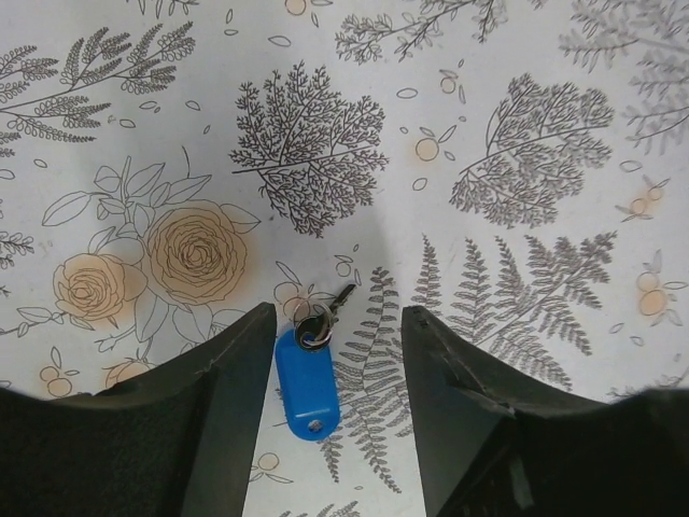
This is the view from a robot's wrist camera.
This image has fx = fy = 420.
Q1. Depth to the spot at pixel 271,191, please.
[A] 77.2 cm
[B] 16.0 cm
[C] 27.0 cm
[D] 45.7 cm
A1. B

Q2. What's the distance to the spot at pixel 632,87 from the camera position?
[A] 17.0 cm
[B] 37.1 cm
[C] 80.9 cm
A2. A

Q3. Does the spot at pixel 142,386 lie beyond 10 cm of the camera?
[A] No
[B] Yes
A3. A

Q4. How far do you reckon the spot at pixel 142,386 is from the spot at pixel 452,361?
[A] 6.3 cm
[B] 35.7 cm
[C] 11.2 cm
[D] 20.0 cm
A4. A

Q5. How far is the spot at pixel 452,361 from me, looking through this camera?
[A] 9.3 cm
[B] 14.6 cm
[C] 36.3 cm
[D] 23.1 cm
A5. A

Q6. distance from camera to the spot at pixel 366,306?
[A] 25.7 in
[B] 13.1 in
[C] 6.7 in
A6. C

